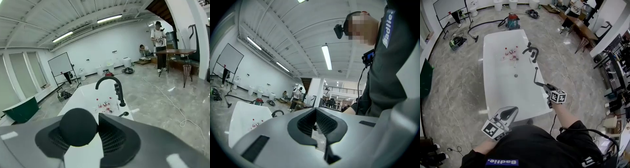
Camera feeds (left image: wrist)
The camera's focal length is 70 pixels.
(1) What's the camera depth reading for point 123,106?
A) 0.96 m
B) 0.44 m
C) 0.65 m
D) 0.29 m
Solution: C) 0.65 m
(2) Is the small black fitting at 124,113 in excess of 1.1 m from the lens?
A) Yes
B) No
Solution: B) No
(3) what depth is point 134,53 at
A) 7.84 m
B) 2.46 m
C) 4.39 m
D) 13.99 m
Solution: C) 4.39 m
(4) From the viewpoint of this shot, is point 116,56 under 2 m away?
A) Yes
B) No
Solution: B) No
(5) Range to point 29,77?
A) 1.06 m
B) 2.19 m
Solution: B) 2.19 m
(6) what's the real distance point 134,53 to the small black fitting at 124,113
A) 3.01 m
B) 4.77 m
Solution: B) 4.77 m
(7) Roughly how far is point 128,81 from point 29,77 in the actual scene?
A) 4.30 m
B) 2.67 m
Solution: A) 4.30 m
